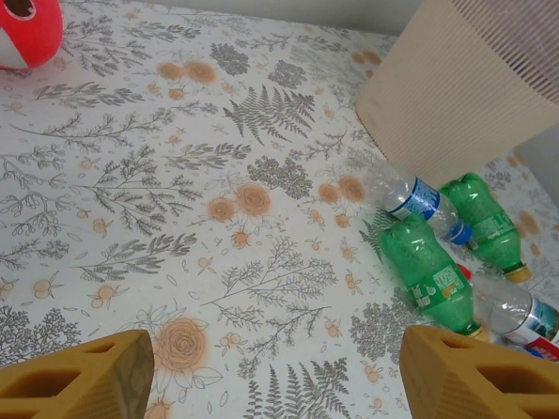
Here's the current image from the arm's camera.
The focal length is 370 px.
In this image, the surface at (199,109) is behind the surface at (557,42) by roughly 9.0 cm.
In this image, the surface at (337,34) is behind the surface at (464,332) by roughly 26.7 cm.
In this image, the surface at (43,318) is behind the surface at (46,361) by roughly 20.7 cm.
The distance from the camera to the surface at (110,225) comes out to 33.6 cm.
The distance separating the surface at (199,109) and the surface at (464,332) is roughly 39.8 cm.
